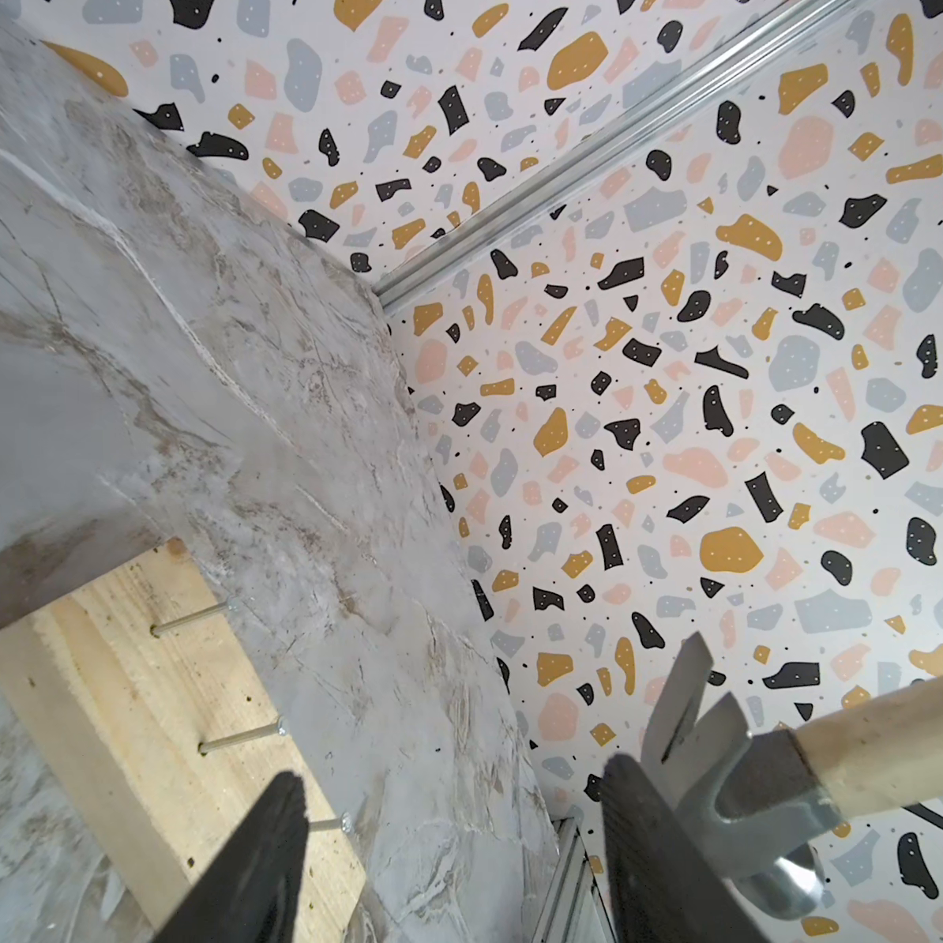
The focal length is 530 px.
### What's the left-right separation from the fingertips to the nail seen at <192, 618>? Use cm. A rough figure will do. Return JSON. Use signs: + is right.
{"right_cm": -10}

